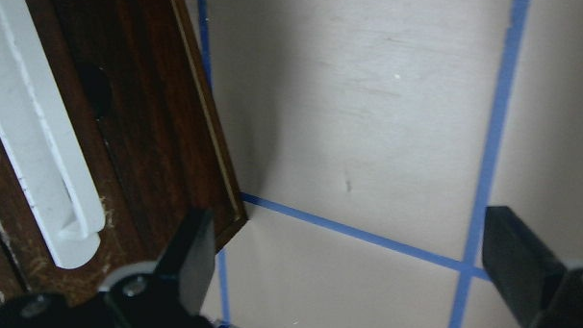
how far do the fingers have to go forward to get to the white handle 87 mm in the pointing direction.
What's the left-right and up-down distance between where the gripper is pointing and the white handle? That's 166 mm left and 7 mm up.
